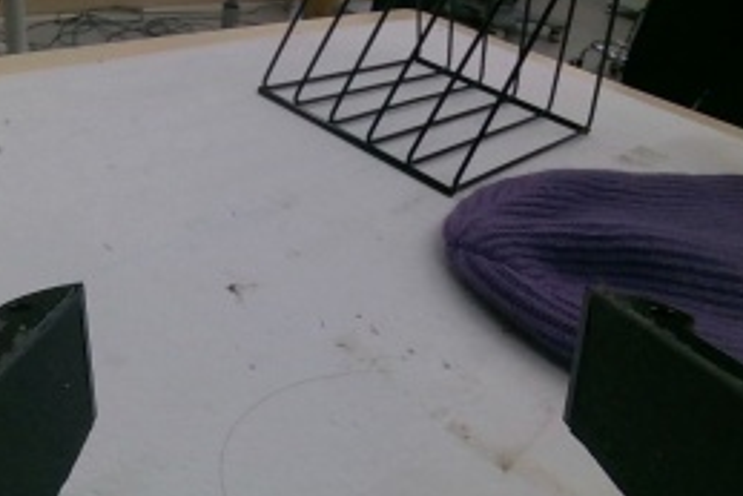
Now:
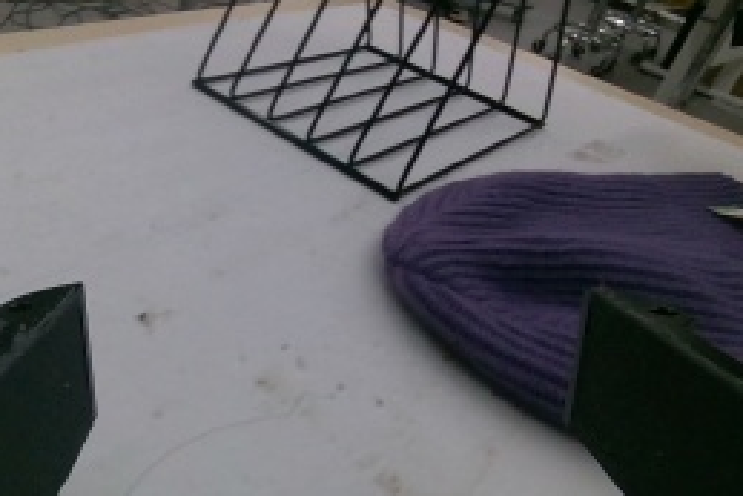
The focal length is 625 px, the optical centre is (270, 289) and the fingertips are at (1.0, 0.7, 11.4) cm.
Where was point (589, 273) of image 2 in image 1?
[639, 257]
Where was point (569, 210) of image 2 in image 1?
[617, 205]
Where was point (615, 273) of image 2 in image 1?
[663, 257]
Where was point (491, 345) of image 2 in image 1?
[549, 316]
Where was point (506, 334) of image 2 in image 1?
[562, 306]
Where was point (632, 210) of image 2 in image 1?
[678, 206]
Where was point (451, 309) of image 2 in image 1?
[510, 284]
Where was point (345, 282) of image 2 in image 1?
[410, 264]
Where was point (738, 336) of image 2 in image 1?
out of view
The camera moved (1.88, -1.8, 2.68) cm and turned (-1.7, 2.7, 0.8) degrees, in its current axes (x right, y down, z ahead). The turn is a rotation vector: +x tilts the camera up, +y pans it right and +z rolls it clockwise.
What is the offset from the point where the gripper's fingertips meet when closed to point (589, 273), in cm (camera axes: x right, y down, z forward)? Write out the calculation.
Match in image 1: (639, 257)
Lens distortion: small
Corrected for the turn = (639, 257) rotated by (1.7, -2.7, -0.8) degrees = (600, 235)
Disparity in y = 235 - 273 = -38 px
Pixels from centre = 235 - 289 = -54 px
Depth = (focal length * move down - pixels from centre * move ahead) / disparity = (625 * (-1.8) - (-54) * 2.68) / (-38) = (-1125 - (-144.72)) / (-38) = -980.28 / (-38) = 25.8 cm
Right of the camera = (x - centre x) * depth / focal length = (589 - 270) * 25.8 / 625 = 13.2 cm
Down from the camera = (y - centre y) * depth / focal length = (273 - 289) * 25.8 / 625 = -0.7 cm
Offset = (right, down, depth) - fingertips = (13.2, -0.7, 25.8) - (1.0, 0.7, 11.4) = (12.2, -1.4, 14.4) cm
Between the fingers? no
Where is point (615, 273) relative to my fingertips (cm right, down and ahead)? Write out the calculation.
Match in image 1: (663, 257)
Lens distortion: small
Corrected for the turn = (663, 257) rotated by (1.7, -2.7, -0.8) degrees = (623, 234)
Disparity in y = 234 - 273 = -39 px
Pixels from centre = 234 - 289 = -55 px
Depth = (focal length * move down - pixels from centre * move ahead) / disparity = (625 * (-1.8) - (-55) * 2.68) / (-39) = (-1125 - (-147.4)) / (-39) = -977.6 / (-39) = 25.1 cm
Right of the camera ~ 14.0 cm
Down from the camera ~ -0.6 cm
Offset = (right, down, depth) - fingertips = (14.0, -0.6, 25.1) - (1.0, 0.7, 11.4) = (13.0, -1.3, 13.7) cm
Between the fingers? no
